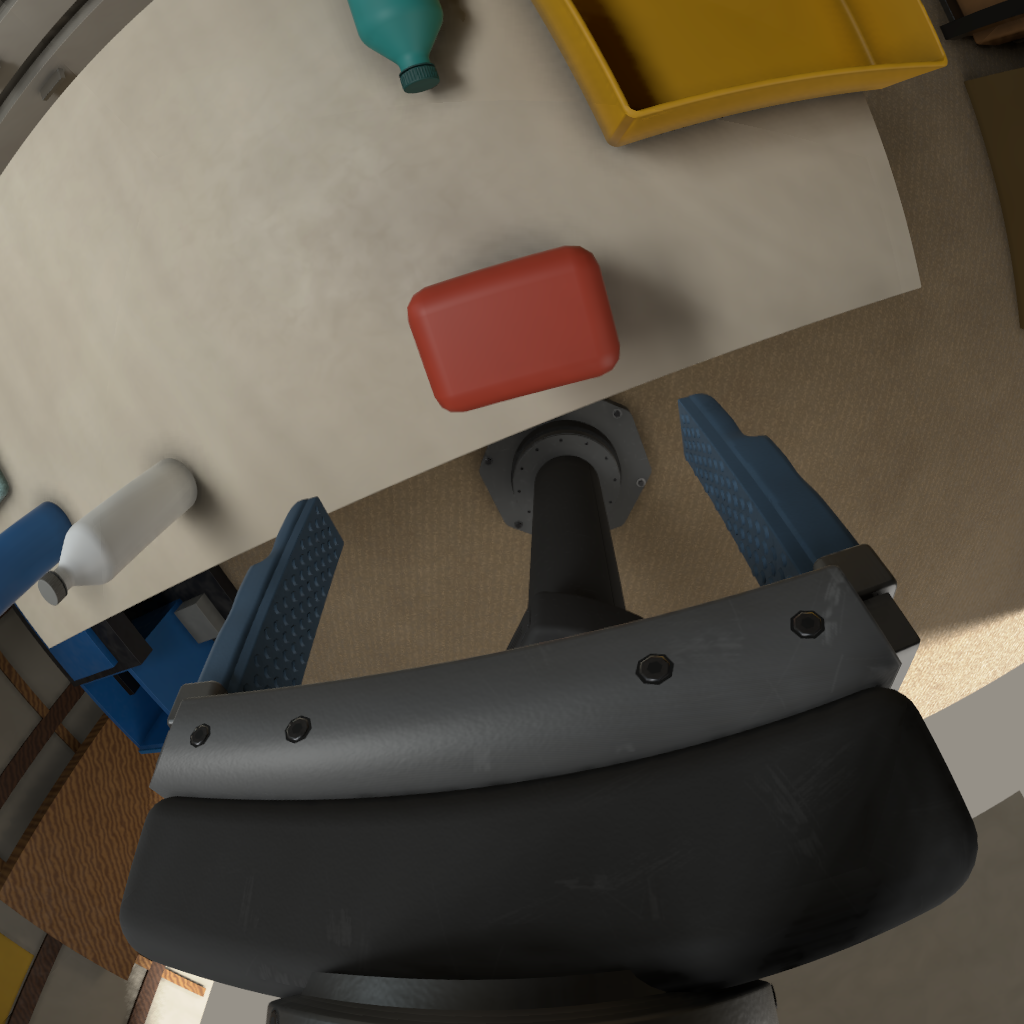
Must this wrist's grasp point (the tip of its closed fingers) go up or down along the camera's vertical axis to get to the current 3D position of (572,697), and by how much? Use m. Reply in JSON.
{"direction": "down", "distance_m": 0.034}

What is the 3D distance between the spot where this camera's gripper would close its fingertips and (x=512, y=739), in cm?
10.3

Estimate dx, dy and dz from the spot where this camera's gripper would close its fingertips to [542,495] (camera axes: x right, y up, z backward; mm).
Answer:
(72, 26, -1018)

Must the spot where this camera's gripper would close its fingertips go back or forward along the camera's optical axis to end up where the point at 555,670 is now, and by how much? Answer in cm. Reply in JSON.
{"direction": "back", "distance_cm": 8.9}

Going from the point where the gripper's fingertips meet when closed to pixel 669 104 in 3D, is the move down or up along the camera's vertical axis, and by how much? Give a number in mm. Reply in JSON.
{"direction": "up", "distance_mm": 290}

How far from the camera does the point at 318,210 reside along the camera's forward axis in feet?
1.468

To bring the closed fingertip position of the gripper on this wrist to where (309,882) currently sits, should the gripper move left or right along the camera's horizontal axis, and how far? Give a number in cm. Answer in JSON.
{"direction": "left", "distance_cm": 1.9}

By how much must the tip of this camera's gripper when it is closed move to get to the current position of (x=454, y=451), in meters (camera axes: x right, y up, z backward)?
(-0.058, 0.055, -0.411)

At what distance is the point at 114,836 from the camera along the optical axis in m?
1.655

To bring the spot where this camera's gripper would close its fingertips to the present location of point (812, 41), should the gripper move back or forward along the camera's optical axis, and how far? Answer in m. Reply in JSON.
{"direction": "forward", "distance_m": 0.161}

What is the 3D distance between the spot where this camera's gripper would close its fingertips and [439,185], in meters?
0.419

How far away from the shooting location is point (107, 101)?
1.190ft

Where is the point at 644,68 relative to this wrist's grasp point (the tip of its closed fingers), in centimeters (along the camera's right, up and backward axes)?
(13.0, 40.9, -20.6)

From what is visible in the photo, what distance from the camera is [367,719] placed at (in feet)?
0.217

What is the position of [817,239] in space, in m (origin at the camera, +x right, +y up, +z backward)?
(0.315, 0.281, -0.426)

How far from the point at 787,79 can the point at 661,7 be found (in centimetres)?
17.5

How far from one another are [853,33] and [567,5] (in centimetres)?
34.6

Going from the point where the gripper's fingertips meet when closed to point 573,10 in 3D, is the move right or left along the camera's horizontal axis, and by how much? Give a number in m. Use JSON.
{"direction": "right", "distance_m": 0.050}

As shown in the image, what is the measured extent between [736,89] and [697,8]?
0.576 feet

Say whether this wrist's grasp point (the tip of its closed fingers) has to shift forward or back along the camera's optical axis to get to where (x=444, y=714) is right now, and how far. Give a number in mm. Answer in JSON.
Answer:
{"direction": "back", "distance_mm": 90}
